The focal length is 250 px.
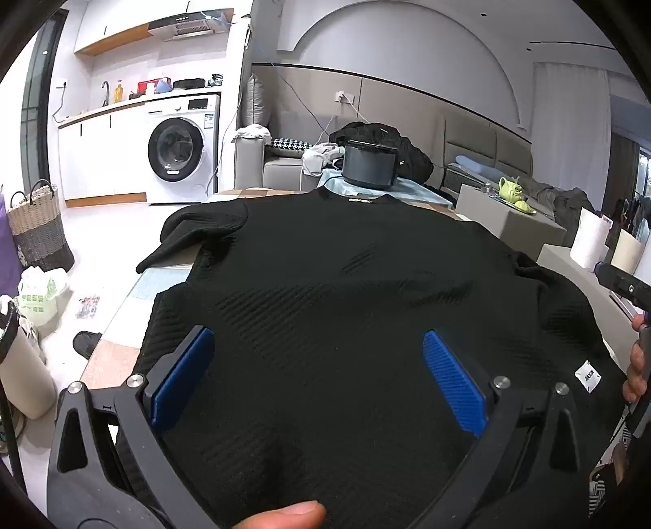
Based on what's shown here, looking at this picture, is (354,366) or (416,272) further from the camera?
(416,272)

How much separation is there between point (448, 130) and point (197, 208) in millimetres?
3204

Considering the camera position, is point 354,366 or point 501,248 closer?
point 354,366

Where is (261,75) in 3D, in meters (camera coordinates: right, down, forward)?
(-0.610, -2.006, 2.188)

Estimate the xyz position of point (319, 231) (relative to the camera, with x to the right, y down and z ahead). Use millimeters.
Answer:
(5, -50, 497)

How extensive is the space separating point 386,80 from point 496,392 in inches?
125.33

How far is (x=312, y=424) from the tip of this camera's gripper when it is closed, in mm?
102

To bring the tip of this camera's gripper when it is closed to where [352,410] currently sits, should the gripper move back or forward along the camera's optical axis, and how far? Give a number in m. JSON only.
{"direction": "forward", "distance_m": 0.048}

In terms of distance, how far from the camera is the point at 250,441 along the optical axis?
140 mm

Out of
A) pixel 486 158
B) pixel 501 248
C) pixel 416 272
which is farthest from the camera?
pixel 486 158

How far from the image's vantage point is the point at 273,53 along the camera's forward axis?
6.805 feet

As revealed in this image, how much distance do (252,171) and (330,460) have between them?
6.517 feet

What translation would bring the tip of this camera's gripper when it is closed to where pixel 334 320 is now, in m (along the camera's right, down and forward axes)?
(0.020, 0.036, 0.142)

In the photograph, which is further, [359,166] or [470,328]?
[359,166]

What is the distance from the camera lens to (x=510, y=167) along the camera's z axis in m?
2.805

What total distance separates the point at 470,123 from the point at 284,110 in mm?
2419

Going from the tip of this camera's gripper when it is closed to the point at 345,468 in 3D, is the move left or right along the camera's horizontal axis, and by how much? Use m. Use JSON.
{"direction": "right", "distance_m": 0.021}

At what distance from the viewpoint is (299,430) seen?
0.158 meters

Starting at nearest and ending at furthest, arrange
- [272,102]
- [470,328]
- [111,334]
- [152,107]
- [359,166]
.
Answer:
[111,334], [470,328], [359,166], [152,107], [272,102]

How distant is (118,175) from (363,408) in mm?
2915

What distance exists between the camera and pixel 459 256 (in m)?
0.459

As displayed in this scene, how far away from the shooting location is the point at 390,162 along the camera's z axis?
128.4 cm

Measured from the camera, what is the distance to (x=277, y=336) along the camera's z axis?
0.792 ft

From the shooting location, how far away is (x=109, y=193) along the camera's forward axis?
1.977 meters

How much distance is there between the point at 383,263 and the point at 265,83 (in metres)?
2.737

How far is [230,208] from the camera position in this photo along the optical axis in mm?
569

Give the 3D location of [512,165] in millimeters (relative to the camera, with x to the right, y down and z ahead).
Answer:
(3005, -1415, 2787)
